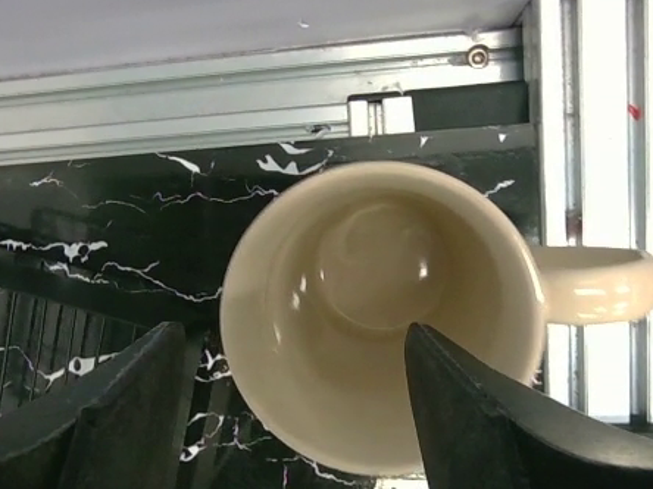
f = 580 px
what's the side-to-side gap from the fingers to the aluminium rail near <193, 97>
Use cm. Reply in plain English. Something like 6.0 cm left.
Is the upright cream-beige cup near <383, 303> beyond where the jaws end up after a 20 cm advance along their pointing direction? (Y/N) N.
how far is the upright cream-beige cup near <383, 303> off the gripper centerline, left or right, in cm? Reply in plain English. It comes to 4.4 cm right.
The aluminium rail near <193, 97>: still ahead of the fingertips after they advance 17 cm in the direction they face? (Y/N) Y.
